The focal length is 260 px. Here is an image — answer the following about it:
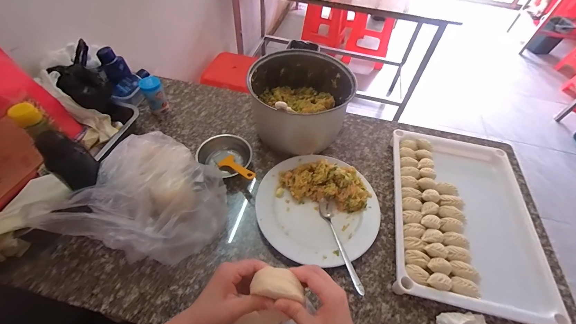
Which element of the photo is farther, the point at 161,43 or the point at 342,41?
the point at 342,41

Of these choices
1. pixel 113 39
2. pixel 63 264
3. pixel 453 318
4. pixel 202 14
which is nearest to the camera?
pixel 453 318

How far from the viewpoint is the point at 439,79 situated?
2232 millimetres

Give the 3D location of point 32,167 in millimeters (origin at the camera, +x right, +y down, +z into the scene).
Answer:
(-479, 10, 489)

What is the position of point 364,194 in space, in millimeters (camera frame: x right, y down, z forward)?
(156, 67, 533)

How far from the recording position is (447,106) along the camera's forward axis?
2.020m

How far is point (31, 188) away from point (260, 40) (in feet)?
5.845

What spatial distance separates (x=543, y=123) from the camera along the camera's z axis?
1858 millimetres

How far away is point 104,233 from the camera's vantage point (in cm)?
41.3

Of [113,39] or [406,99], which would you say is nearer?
[113,39]

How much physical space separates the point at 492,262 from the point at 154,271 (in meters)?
0.636

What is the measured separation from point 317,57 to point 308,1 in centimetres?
78.3

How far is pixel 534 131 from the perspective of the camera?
1.865 m

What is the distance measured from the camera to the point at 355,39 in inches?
85.37

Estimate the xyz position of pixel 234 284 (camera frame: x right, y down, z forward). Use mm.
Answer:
(-69, 159, 340)

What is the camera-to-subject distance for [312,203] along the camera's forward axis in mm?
545

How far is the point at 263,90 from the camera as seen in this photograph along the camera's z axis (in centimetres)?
66.7

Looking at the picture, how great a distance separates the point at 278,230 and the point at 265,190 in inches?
3.63

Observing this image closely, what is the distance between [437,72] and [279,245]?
2416 mm

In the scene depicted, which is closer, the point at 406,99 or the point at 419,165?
the point at 419,165

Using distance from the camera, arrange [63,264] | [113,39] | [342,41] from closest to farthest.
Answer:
[63,264]
[113,39]
[342,41]

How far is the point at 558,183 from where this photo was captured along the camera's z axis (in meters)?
1.664

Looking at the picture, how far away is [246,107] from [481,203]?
625 millimetres
